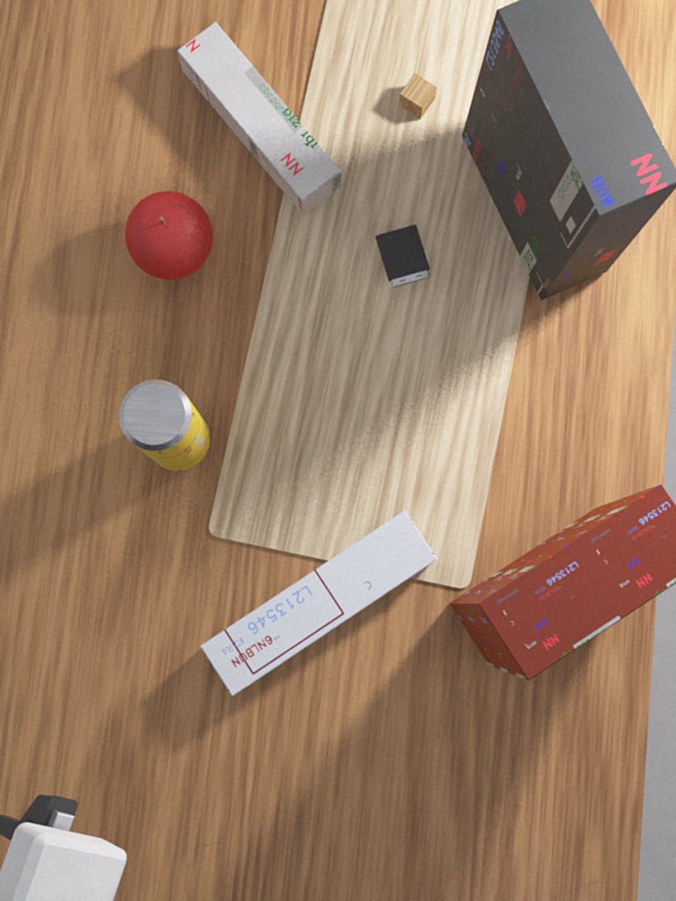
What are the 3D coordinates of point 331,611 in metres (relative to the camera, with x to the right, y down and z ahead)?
(-0.005, 0.128, 0.908)

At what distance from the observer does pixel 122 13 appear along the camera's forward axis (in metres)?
1.01

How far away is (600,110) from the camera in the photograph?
2.542 feet

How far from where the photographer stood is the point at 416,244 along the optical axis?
97.6 centimetres

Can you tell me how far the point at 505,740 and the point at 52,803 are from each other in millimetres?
470

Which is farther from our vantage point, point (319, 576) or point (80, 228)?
point (80, 228)

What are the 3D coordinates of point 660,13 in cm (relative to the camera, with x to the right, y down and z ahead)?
(28.7, -38.9, 101.7)

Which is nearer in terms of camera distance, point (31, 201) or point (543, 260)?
point (543, 260)

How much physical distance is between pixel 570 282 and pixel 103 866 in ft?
2.03

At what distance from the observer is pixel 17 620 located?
94.4cm

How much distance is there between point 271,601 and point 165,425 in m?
0.17

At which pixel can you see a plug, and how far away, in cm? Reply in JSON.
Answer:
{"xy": [403, 256], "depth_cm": 97.4}

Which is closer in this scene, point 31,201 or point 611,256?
point 611,256

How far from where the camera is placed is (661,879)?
1.69m

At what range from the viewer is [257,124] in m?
0.96

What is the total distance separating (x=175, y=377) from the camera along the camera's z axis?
971mm

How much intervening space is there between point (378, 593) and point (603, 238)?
12.72 inches

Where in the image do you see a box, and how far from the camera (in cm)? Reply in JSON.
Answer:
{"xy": [564, 142], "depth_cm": 77.2}

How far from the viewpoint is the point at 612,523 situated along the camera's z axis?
0.76m
